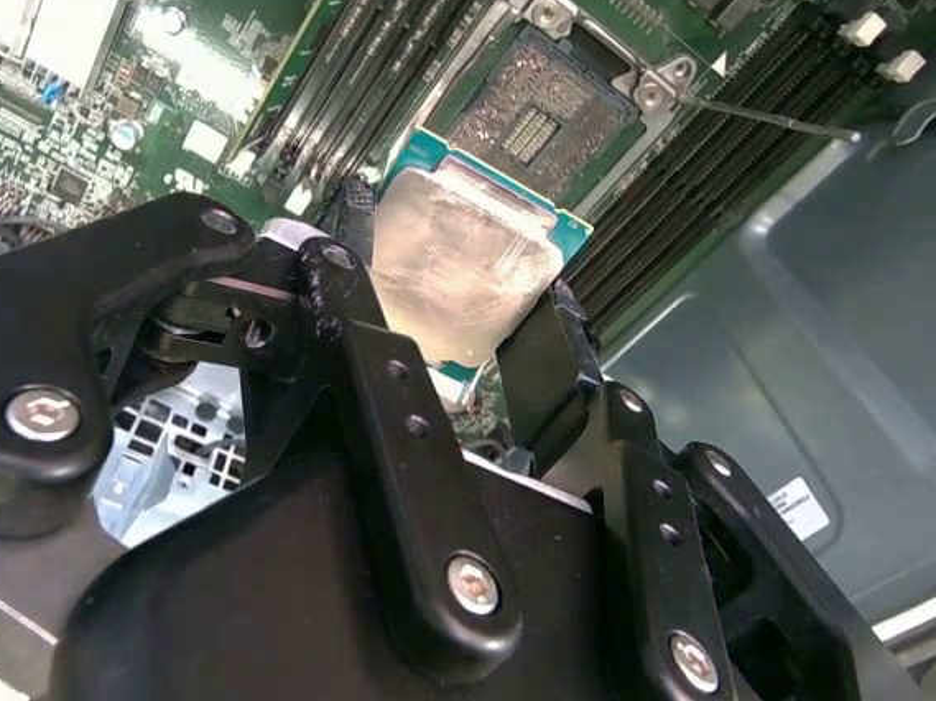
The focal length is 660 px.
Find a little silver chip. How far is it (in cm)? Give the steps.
Pixel: (468, 242)
Endpoints: (376, 213), (530, 307)
Size in pixels = √((530 − 376)² + (307 − 213)²) = 180 px
True size ≈ 4.1 cm
Distance = focal length × true size ÷ size in pixels = 660 × 4.1 ÷ 180 = 15.0 cm
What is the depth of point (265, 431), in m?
0.102
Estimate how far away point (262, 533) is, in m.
0.064
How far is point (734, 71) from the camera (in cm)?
21.9
